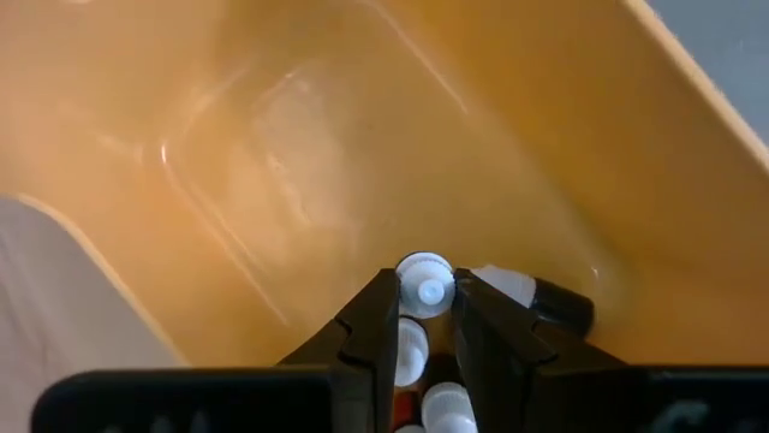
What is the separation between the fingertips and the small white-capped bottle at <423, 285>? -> I'd put it at 0.6 cm.
